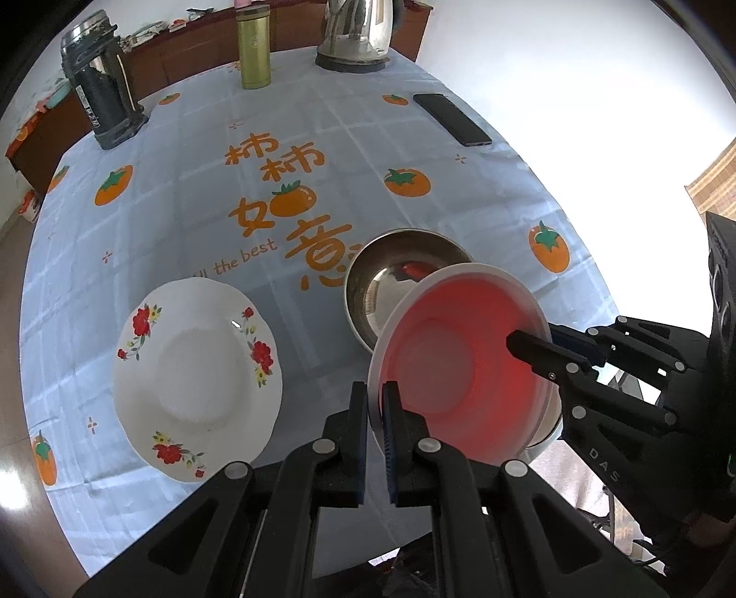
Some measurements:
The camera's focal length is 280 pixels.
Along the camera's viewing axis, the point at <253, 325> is 21.7 cm out.
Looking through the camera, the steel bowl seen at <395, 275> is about 25.0 cm away.
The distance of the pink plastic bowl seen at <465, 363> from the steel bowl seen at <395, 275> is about 10.8 cm.
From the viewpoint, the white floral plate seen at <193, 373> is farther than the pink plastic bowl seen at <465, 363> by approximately 4.2 cm.
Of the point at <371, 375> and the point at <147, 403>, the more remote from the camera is the point at <147, 403>.
